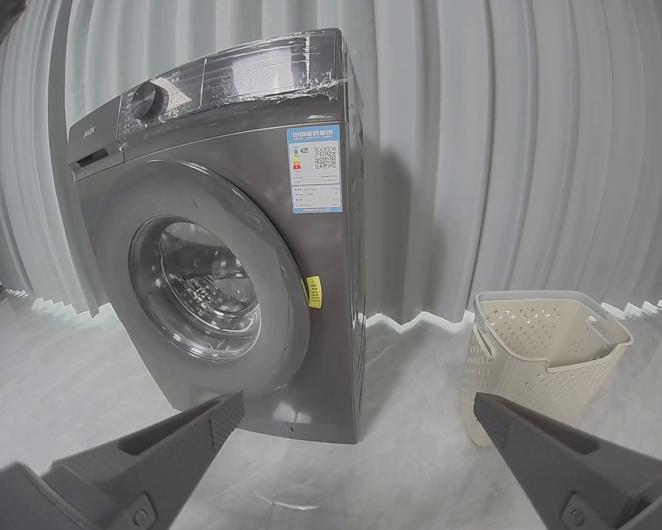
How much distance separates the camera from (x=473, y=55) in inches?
22.77

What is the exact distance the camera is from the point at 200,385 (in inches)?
21.76

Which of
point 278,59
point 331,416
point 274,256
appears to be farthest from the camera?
point 331,416

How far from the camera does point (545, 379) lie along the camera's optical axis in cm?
35.8

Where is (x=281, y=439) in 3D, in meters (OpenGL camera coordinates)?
(-0.147, -0.480, -0.597)

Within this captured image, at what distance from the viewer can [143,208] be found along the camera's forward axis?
14.96 inches

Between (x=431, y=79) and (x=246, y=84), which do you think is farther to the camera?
(x=431, y=79)

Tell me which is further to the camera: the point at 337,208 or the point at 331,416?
the point at 331,416

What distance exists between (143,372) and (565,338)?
1.512 m

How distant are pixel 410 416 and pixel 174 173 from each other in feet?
2.620

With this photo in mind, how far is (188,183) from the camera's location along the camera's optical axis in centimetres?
34.6

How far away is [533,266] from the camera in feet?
2.697

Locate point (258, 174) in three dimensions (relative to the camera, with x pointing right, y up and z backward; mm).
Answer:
(-99, 121, -318)

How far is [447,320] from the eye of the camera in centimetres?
99.8

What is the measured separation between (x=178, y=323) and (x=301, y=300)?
340 millimetres

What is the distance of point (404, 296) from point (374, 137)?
2.009 feet

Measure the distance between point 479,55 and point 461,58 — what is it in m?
0.060

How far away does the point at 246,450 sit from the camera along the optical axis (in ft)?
1.848

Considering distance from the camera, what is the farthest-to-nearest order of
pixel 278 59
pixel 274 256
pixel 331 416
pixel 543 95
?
pixel 543 95
pixel 331 416
pixel 274 256
pixel 278 59

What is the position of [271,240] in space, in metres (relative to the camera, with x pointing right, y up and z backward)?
(-0.085, 0.035, -0.351)

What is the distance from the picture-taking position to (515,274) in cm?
85.4

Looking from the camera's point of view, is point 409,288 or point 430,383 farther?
point 409,288

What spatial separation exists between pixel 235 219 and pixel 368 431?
62.8cm
